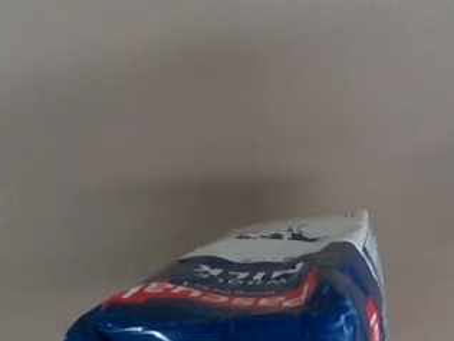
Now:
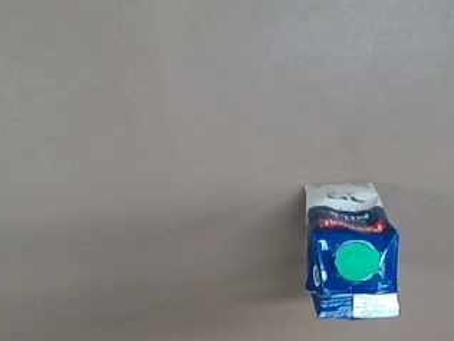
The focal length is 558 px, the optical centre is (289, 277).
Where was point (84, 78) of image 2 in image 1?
[127, 0]
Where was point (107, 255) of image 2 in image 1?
[179, 252]
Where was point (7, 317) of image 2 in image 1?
[60, 329]
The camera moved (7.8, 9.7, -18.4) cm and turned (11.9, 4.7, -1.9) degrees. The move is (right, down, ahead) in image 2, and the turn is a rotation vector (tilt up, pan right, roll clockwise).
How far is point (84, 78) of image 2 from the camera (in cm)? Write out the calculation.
Same point in image 1: (127, 0)
Lens distortion: small
With the camera's turn undone = (127, 0) rotated by (-11.9, -4.7, 1.9) degrees = (98, 122)
Parallax in y = 122 - 78 = 44 px
Pixels from centre = 122 - 277 = -155 px
Depth = (focal length × move down - pixels from centre × move ahead) / parallax = (558 × 9.7 - (-155) × (-18.4)) / 44 = (5412.6 - 2852) / 44 = 2560.6 / 44 = 58.2 cm
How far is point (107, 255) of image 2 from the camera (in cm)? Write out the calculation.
Same point in image 1: (179, 252)
Lens distortion: small
With the camera's turn undone = (179, 252) rotated by (-11.9, -4.7, 1.9) degrees = (128, 365)
Parallax in y = 365 - 255 = 110 px
Pixels from centre = 365 - 277 = 88 px
Depth = (focal length × move down - pixels from centre × move ahead) / parallax = (558 × 9.7 - 88 × (-18.4)) / 110 = (5412.6 - (-1619.2)) / 110 = 7031.8 / 110 = 63.9 cm
